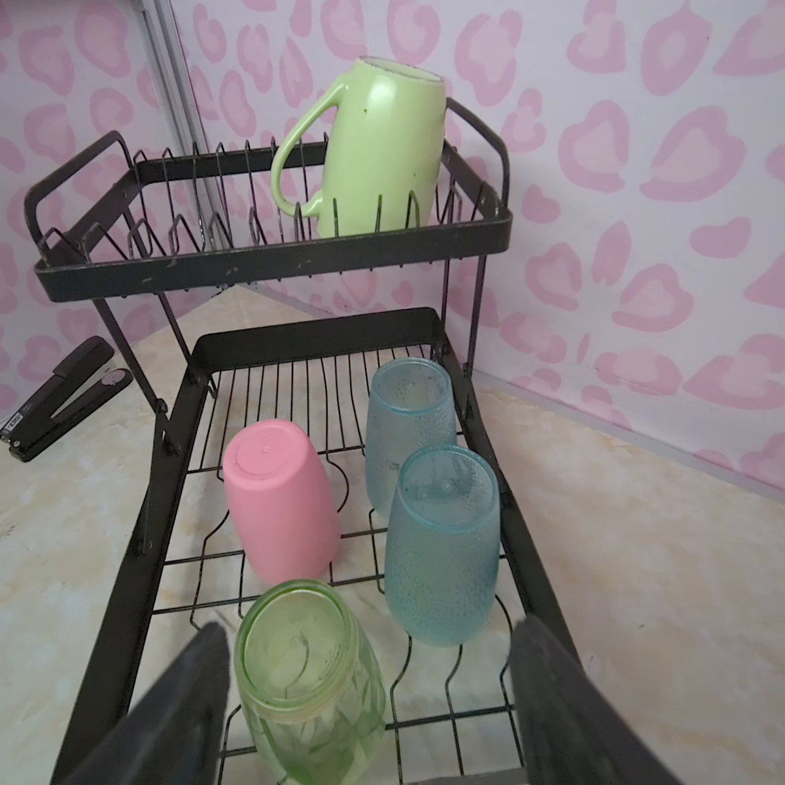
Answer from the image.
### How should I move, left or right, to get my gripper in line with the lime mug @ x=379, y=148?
Right!

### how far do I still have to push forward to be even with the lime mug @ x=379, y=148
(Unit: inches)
Estimated 9.7 in.

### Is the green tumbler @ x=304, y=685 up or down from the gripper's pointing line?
Go down.

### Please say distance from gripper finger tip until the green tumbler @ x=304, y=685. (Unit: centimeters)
It measures 14.1 cm.

